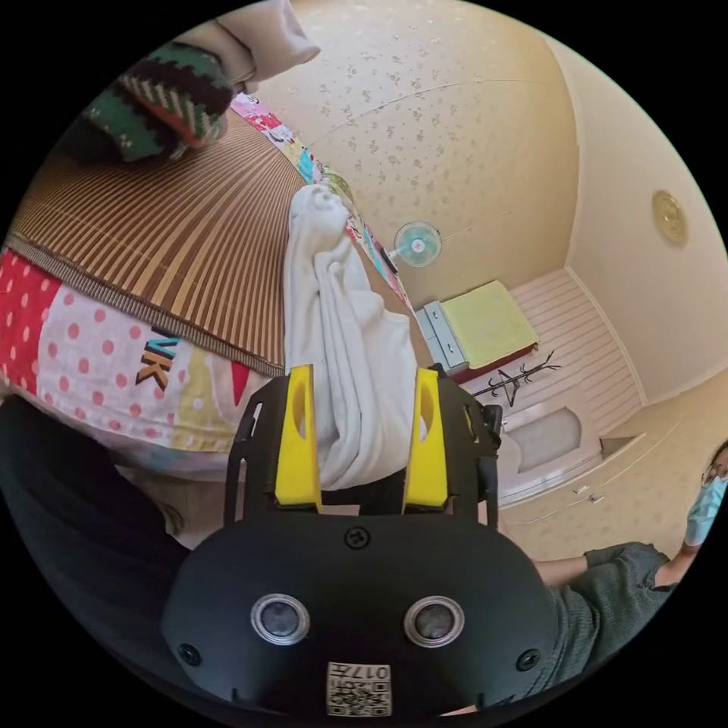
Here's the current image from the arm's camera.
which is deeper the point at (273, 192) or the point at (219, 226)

The point at (273, 192).

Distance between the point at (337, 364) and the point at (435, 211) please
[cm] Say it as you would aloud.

Two hundred one centimetres.

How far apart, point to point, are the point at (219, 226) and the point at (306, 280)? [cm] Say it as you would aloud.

Thirteen centimetres.

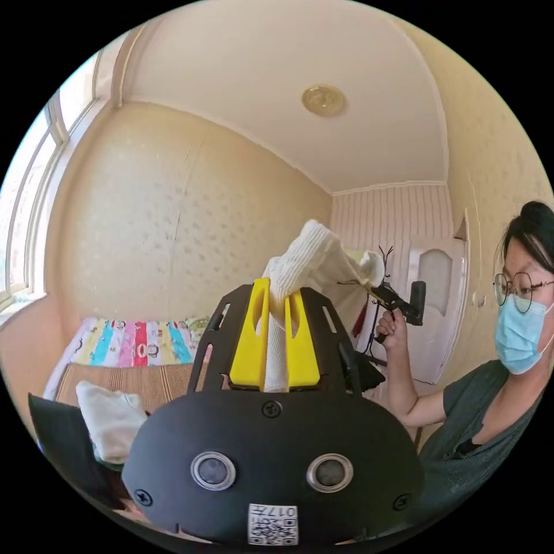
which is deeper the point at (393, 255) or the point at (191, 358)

The point at (393, 255).

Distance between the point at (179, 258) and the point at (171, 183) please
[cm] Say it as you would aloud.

Eighty-five centimetres.

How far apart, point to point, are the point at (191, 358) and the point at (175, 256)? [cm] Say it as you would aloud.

One hundred twelve centimetres.

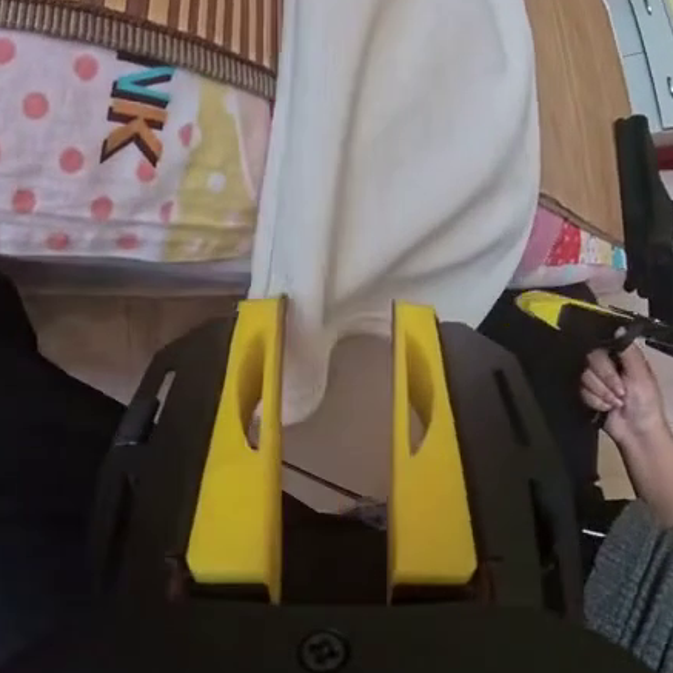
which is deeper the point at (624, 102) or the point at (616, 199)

The point at (624, 102).

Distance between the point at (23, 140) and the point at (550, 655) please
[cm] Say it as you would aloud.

Nineteen centimetres.

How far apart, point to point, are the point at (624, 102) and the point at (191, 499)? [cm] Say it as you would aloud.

One hundred forty centimetres.

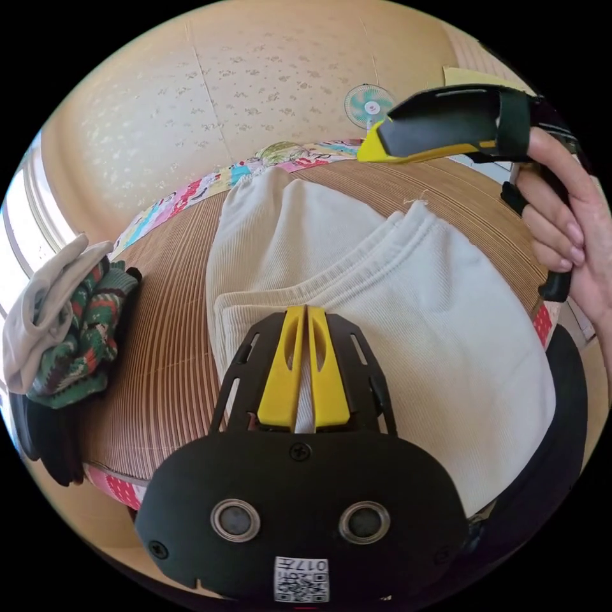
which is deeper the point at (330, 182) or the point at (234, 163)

The point at (234, 163).

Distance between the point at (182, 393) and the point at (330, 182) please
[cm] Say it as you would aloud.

Sixty centimetres.

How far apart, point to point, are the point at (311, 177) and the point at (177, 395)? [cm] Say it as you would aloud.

Sixty-seven centimetres.

